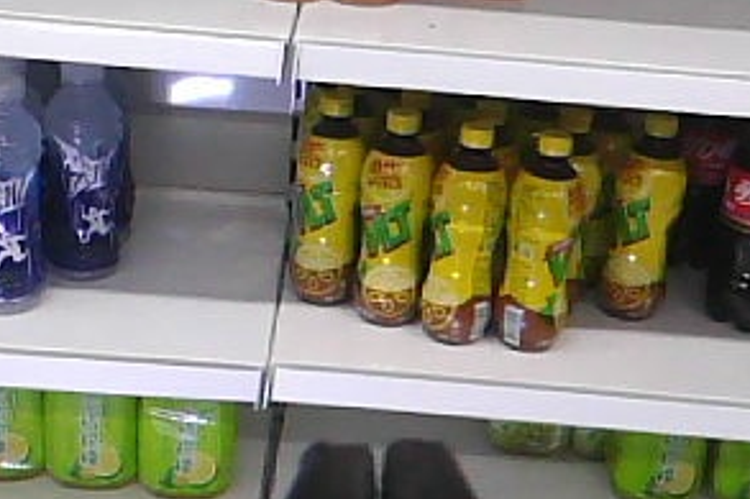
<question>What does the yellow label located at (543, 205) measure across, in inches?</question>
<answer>Roughly 2.2 inches</answer>
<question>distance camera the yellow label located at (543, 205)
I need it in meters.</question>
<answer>Roughly 1.097 meters</answer>
